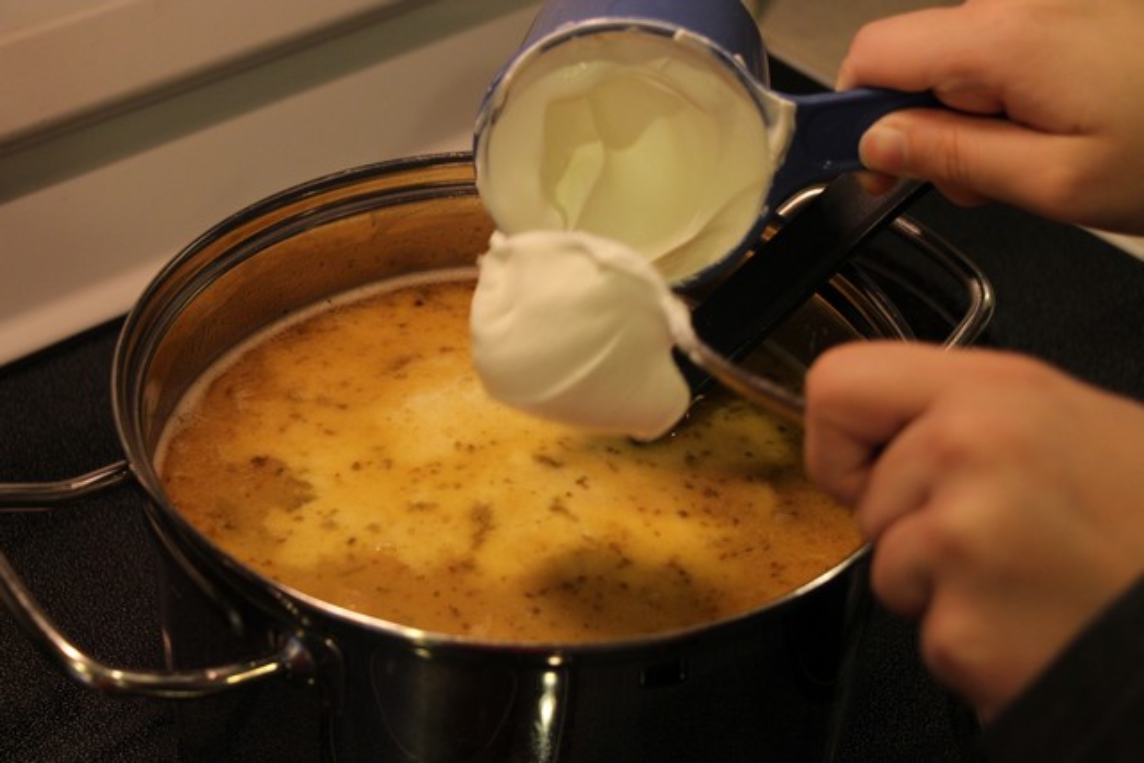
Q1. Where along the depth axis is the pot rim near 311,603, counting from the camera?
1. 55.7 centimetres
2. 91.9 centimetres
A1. 1.

